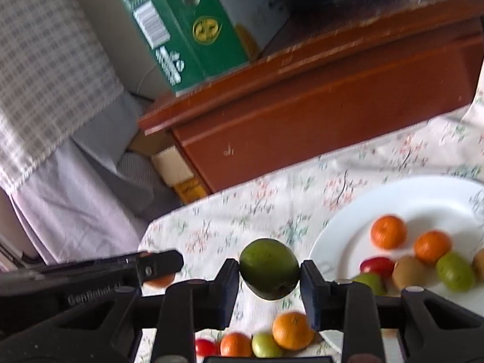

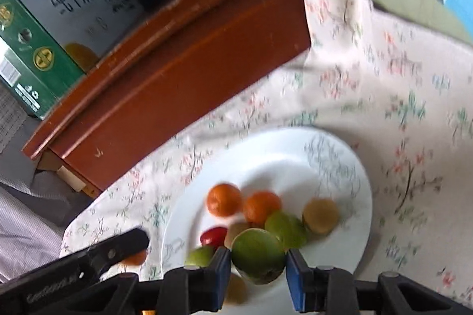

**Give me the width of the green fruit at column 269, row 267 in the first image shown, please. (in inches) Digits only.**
1.0

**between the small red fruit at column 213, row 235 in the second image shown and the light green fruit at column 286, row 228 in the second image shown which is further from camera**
small red fruit

